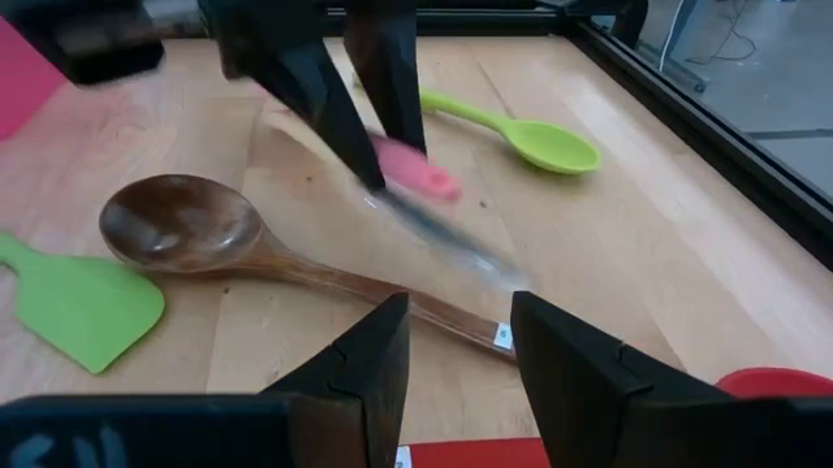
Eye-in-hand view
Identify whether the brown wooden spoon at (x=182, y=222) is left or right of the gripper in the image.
Left!
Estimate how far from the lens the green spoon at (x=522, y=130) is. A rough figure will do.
28 centimetres or so.
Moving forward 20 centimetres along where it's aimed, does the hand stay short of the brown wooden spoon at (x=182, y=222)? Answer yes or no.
No
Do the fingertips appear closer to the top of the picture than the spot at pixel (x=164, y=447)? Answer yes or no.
Yes.
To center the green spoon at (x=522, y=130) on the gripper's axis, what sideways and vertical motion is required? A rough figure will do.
Shift it 6 centimetres right and 2 centimetres up.
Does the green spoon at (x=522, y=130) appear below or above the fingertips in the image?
In the image, the green spoon at (x=522, y=130) is above the fingertips.
